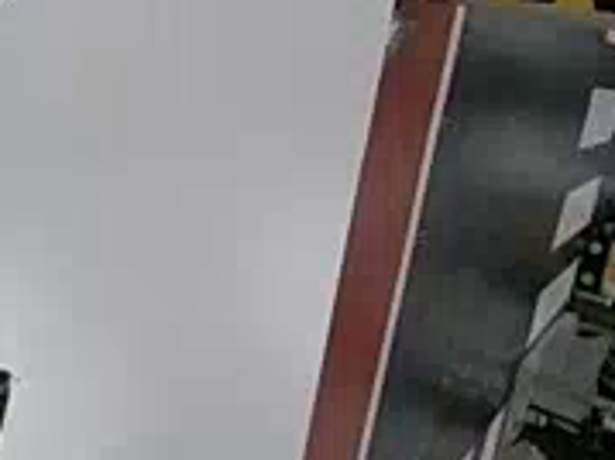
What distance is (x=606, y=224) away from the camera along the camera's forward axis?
893.7cm

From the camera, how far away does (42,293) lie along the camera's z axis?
330 millimetres

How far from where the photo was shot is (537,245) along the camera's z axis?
5.857 m

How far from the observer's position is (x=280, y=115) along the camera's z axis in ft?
1.503

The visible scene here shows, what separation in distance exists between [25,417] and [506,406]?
6470mm

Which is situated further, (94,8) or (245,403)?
(245,403)

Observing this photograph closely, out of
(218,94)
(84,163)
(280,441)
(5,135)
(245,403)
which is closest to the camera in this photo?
(5,135)

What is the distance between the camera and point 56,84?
301 millimetres

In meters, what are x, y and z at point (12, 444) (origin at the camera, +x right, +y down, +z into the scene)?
(-0.134, 0.097, 0.342)

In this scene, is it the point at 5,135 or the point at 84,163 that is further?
the point at 84,163

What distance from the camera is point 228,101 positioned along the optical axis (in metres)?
0.407

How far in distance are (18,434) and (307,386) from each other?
0.300m

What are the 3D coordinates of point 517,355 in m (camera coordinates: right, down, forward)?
(1.751, 1.041, 6.305)

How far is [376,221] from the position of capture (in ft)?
9.445

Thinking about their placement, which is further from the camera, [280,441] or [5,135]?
[280,441]

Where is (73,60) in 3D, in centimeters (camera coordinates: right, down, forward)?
(-9.7, -7.1, 30.5)

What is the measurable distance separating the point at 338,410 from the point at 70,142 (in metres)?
2.905

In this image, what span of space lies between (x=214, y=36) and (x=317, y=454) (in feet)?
9.336

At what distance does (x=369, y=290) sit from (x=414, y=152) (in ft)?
1.930

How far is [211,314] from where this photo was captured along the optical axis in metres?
0.454

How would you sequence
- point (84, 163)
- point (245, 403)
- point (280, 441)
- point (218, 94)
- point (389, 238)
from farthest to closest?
point (389, 238), point (280, 441), point (245, 403), point (218, 94), point (84, 163)

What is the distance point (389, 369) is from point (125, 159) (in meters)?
3.255

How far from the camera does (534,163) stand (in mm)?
5006
